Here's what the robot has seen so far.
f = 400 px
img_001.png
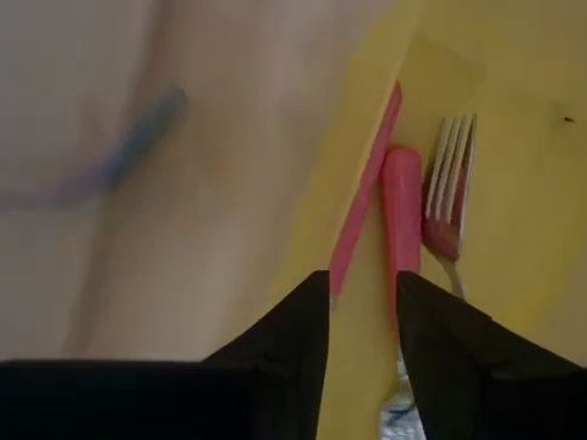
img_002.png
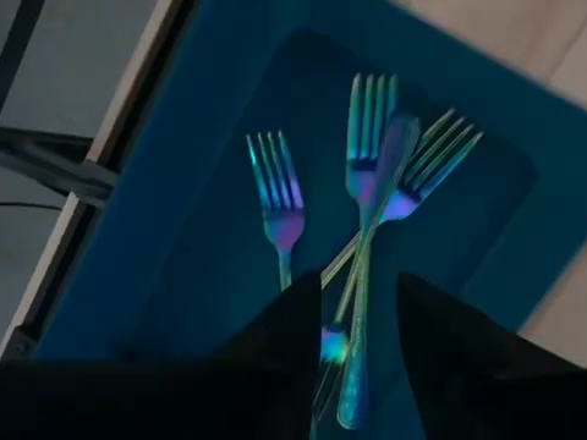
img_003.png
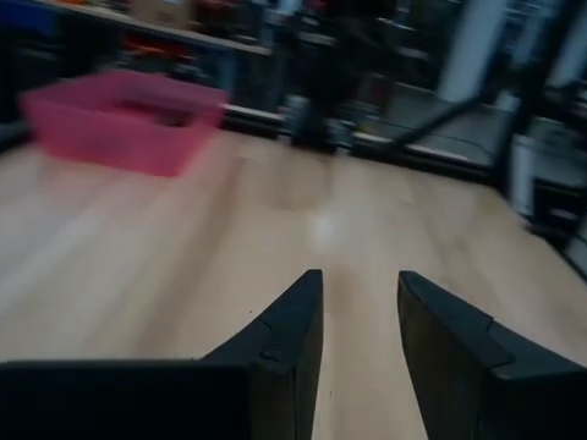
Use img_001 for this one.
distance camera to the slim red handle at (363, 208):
18 cm
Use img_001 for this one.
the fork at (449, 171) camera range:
19 cm
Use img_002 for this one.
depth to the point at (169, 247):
25 cm
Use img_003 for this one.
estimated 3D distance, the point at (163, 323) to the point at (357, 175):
43 cm
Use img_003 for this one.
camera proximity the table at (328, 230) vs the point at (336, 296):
the point at (336, 296)
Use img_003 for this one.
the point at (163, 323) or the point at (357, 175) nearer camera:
the point at (163, 323)
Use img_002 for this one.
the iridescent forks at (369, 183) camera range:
22 cm
